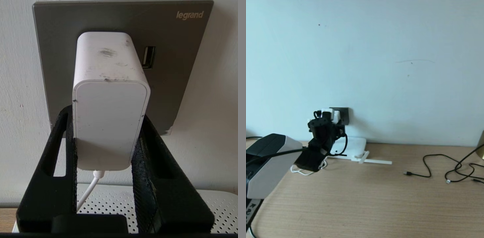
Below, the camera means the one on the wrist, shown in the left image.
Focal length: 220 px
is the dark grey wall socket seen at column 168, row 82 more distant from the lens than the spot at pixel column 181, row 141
no

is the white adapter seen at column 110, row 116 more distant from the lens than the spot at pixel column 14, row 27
no

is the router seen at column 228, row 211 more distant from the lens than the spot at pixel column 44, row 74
yes

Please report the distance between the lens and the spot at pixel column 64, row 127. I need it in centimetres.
Relative to the camera, the spot at pixel column 64, row 127 sits at a depth of 10.7 cm.

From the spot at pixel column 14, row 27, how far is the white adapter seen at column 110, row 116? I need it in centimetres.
The vector from the spot at pixel column 14, row 27 to the white adapter seen at column 110, row 116 has a length of 8.2 cm.

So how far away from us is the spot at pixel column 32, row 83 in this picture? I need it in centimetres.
The spot at pixel column 32, row 83 lies at roughly 14.3 cm from the camera.

